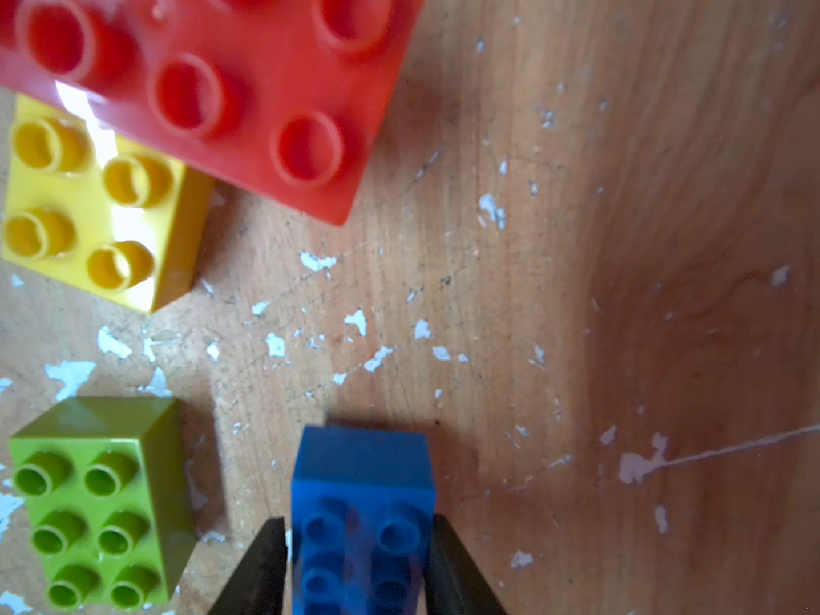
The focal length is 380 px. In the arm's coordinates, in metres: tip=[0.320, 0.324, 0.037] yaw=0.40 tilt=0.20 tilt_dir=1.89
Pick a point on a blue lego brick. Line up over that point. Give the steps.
Blue lego brick: pixel (361, 520)
Where the gripper would land: (358, 540)
Gap right in the picture ≈ 0.001 m
Gap up in the picture ≈ 0.012 m
Picture right, in the arm's axes = (cos(yaw), sin(yaw)) = (cos(0.40), sin(0.40)) = (0.921, 0.389)
Picture up, in the arm's axes = (-sin(yaw), cos(yaw)) = (-0.389, 0.921)
Move = gap right · picture right + gap up · picture up = 0.001 · (0.921, 0.389) + 0.012 · (-0.389, 0.921) = (-0.004, 0.011) m
New position = tip + move = (0.320, 0.324) + (-0.004, 0.011) = (0.316, 0.335) m
Length of the move = √((-0.004)² + 0.011²) = 0.012 m
Lined up before moving (within 0.02 m)? 0.012 < 0.02, so yes
